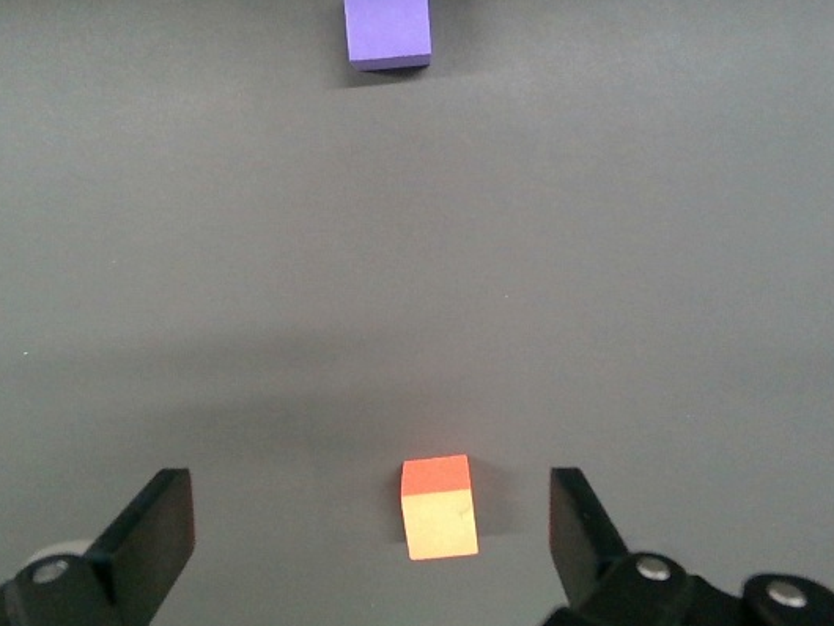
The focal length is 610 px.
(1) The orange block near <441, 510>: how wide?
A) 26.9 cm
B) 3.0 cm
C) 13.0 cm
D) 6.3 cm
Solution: D) 6.3 cm
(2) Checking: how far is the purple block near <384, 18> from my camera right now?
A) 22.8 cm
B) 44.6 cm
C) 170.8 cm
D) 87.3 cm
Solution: B) 44.6 cm
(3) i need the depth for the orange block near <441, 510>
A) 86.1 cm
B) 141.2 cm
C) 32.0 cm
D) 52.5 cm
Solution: D) 52.5 cm
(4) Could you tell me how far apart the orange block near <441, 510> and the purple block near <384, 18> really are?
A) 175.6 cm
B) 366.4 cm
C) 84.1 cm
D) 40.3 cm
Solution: D) 40.3 cm
